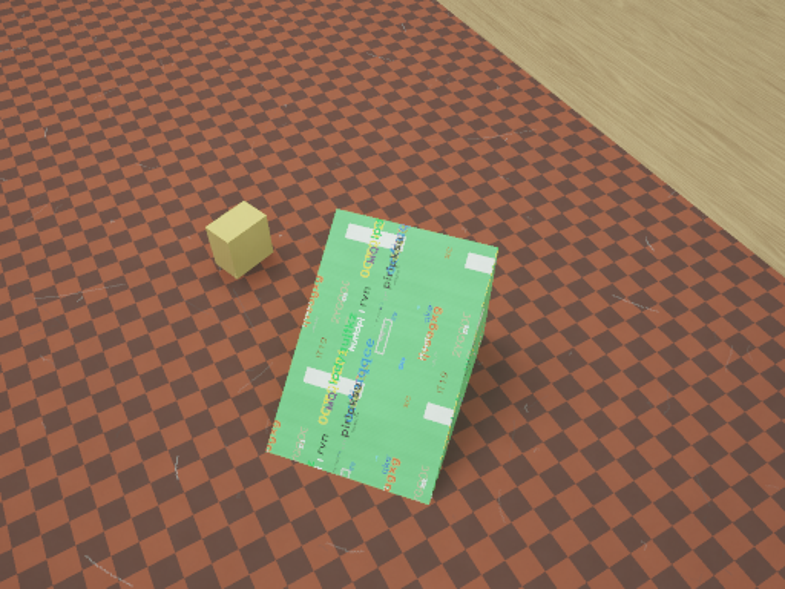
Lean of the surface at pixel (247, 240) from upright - 1°
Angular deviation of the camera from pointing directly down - 40°
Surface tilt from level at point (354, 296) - 34°
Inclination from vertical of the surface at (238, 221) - 90°
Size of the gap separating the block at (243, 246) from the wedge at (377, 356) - 5.4 cm
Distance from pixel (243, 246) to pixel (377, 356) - 10.9 cm
